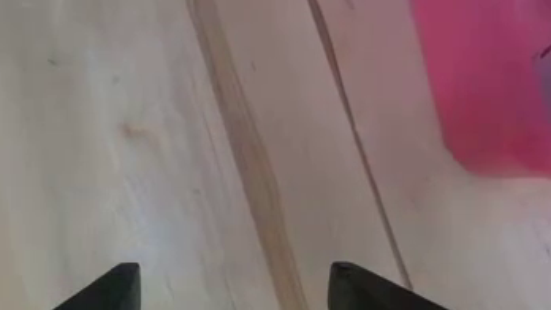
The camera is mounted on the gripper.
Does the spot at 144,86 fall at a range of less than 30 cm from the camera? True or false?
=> true
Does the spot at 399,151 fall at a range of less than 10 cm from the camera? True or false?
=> false
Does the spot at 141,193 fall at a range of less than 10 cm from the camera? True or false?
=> false
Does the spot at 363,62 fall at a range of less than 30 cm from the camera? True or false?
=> true
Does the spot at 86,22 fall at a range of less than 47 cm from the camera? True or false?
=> true
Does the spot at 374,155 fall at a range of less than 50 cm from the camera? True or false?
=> true
